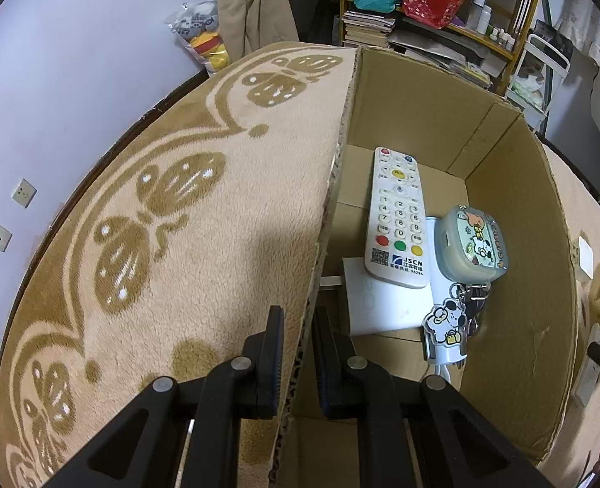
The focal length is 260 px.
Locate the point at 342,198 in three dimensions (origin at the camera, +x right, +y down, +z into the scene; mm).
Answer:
(35, -37, 207)

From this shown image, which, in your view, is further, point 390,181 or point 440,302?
point 390,181

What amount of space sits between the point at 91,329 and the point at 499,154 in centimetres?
41.0

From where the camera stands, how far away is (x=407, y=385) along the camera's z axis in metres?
0.067

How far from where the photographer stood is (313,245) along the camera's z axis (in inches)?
7.90

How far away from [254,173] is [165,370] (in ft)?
0.627

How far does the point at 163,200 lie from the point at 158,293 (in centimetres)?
9.8

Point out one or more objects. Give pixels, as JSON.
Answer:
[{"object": "cardboard box", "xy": [520, 234]}]

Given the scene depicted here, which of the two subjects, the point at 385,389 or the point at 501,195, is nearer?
the point at 385,389

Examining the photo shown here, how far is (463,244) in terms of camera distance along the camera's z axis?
14.1 cm

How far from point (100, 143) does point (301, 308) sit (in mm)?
1070

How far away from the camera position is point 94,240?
21.8cm

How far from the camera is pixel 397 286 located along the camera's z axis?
15.4 cm

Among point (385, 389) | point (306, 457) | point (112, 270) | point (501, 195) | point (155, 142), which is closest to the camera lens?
point (385, 389)

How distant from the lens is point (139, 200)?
0.775 ft

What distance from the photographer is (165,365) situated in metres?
0.165

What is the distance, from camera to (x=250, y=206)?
220 mm

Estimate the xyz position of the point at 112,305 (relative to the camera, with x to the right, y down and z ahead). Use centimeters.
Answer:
(-17.6, 5.7, 18.7)
